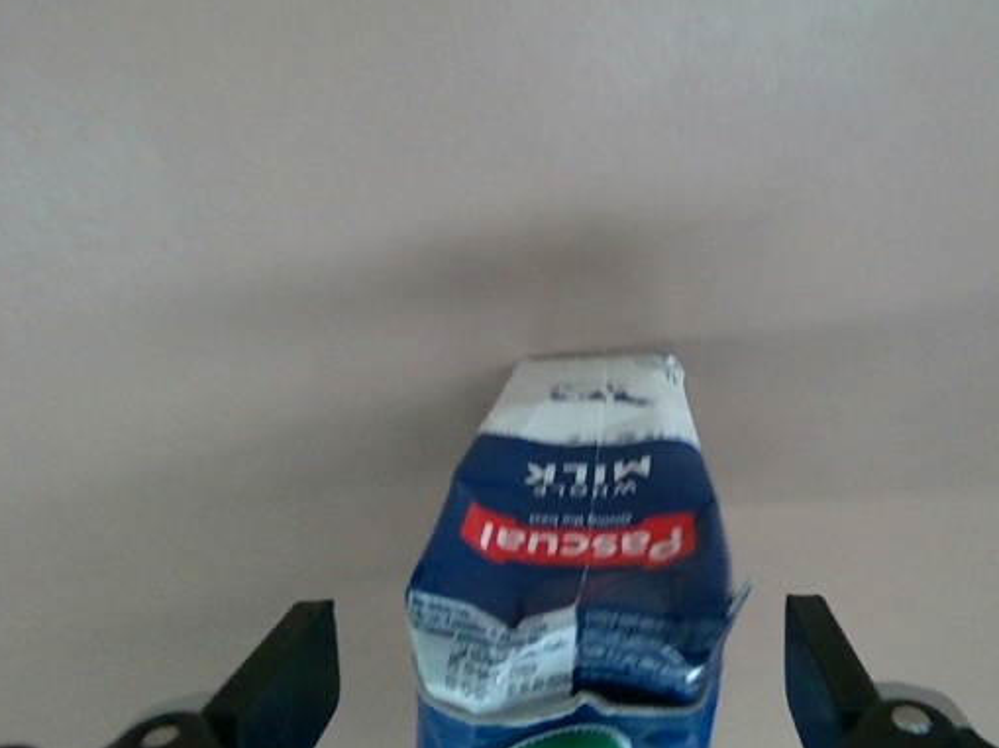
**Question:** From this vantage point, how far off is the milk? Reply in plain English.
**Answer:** It's 15.6 centimetres away.

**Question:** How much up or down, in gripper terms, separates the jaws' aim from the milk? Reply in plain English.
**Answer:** Shift 1.1 centimetres up to line up.

